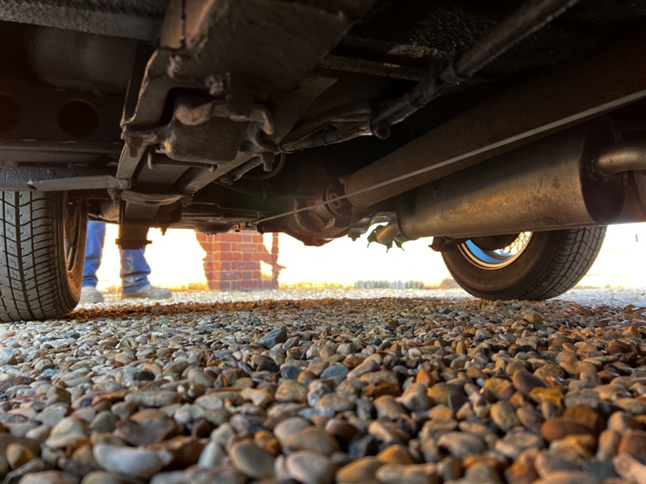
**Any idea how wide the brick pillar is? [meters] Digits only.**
0.39

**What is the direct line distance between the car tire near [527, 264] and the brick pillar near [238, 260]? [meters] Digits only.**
2.71

